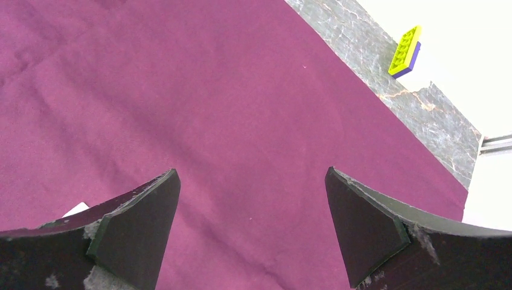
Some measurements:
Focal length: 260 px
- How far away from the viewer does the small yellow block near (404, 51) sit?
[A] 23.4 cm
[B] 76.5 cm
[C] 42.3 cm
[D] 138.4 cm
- [C]
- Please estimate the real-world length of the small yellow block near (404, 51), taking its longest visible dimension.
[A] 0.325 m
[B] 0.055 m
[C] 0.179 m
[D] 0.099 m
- [D]
